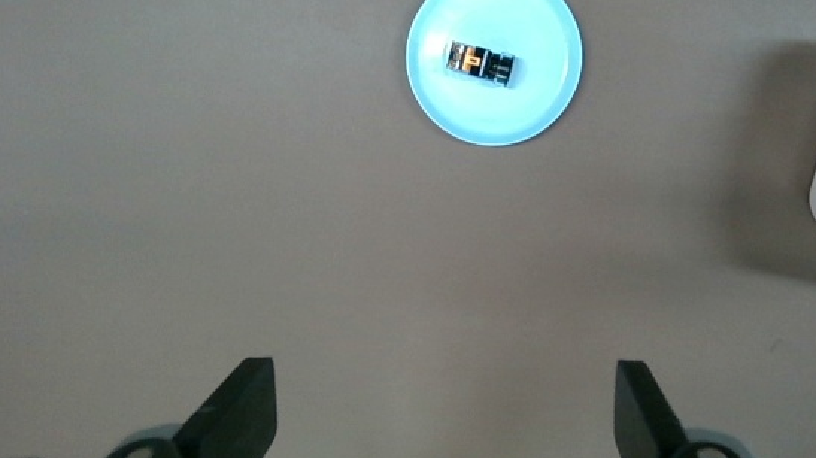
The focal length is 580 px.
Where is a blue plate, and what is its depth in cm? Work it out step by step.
Location: (496, 9)
Opposite edges: (406, 56), (581, 56)
Apparent size = 581 - 406 = 175 px
Real size: about 18.6 cm
Depth = focal length * real size / apparent size = 580 * 18.6 / 175 = 61.6 cm
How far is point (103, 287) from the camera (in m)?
0.68
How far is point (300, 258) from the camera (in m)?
0.67
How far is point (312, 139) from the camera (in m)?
0.65
